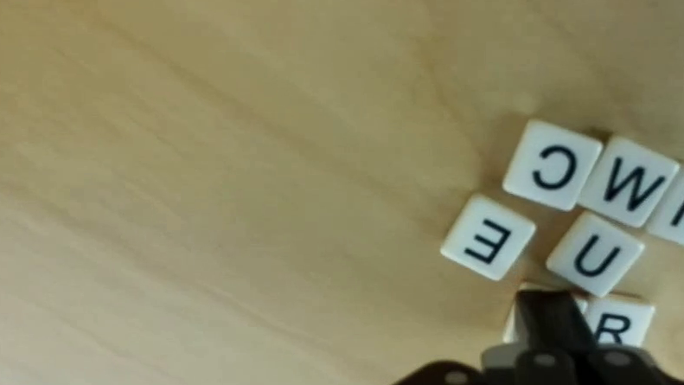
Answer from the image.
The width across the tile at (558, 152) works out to 2cm.
